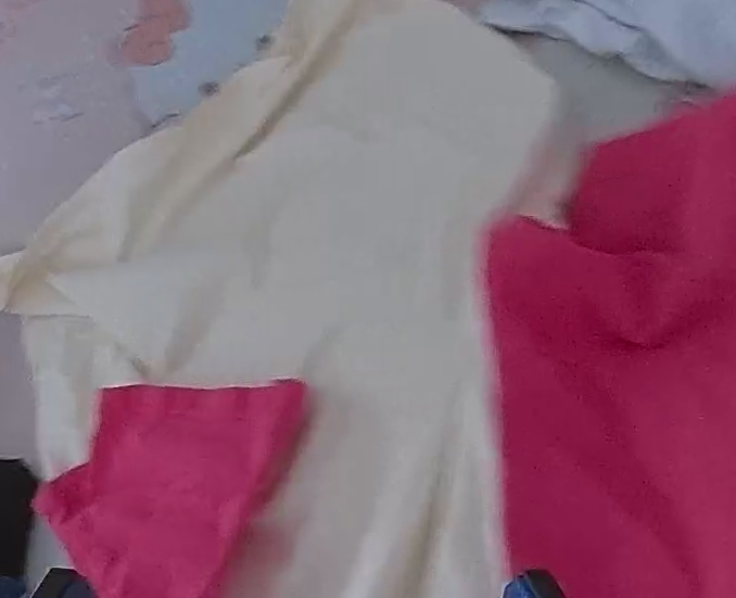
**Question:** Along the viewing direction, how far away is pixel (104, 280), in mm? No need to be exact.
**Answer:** Roughly 515 mm

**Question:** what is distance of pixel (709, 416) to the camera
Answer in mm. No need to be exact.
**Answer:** Roughly 215 mm

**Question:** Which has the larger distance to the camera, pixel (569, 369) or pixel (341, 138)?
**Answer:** Pixel (341, 138)

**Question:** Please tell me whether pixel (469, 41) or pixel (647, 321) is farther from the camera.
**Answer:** Pixel (469, 41)

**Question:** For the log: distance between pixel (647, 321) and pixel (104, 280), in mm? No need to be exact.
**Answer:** Roughly 422 mm

